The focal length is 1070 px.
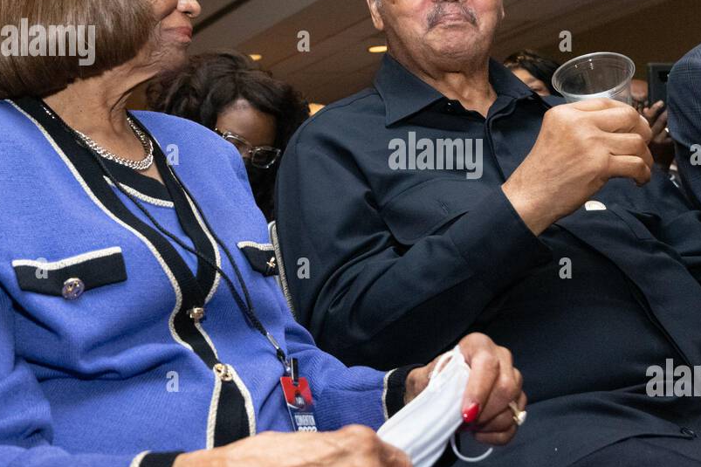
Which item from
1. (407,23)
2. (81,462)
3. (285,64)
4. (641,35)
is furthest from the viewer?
(285,64)

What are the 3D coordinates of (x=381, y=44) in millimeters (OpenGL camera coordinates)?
(295, 1822, -10296)

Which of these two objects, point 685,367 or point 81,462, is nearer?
point 81,462

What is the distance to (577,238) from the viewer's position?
162 cm

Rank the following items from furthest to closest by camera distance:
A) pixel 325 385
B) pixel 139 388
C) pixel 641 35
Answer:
1. pixel 641 35
2. pixel 325 385
3. pixel 139 388

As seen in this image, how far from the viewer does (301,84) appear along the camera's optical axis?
39.4 feet

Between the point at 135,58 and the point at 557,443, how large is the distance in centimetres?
72

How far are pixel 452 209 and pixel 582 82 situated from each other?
0.27 meters

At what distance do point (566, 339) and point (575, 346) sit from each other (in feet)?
0.05

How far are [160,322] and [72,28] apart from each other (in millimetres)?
374

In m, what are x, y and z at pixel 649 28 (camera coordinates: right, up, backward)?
(2.56, 1.76, -8.96)

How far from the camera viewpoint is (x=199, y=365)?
1.26 meters

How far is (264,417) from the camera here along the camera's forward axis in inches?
51.3

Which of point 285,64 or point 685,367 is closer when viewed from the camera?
point 685,367

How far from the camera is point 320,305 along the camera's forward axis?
1575mm

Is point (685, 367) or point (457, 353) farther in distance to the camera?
point (685, 367)

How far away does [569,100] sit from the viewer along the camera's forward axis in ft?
5.00

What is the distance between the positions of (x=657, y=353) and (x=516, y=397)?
370 mm

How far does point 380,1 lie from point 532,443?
37.7 inches

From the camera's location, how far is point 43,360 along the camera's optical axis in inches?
46.5

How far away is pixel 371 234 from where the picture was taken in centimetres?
160

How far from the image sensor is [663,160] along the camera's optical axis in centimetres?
318

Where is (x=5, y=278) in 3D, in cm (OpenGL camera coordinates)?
(-35, -5, -114)
